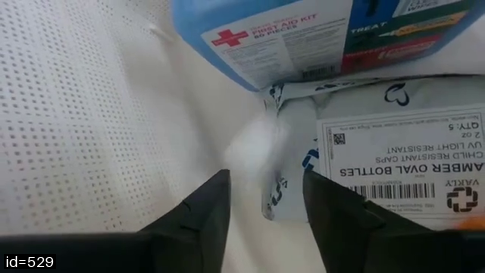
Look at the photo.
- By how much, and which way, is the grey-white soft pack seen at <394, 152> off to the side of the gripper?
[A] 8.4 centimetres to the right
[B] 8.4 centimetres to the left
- [A]
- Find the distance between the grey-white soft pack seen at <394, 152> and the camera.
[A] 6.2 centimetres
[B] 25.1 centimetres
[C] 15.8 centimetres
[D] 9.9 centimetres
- [C]
